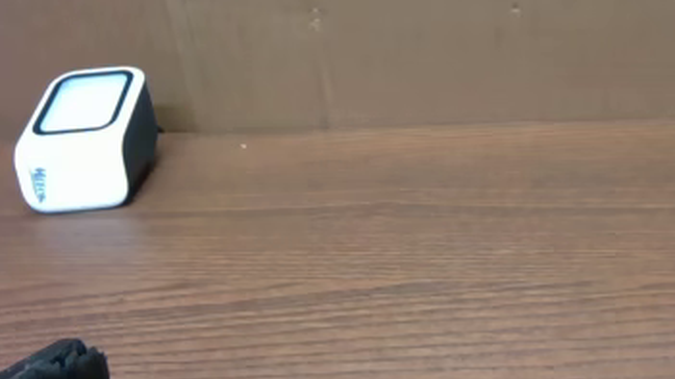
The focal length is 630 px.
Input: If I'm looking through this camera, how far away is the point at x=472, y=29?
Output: 57.1 cm.
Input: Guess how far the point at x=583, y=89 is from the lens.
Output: 57.4 cm.
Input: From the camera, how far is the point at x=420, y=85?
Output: 61.0 cm.
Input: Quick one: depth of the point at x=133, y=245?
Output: 50.5 cm.
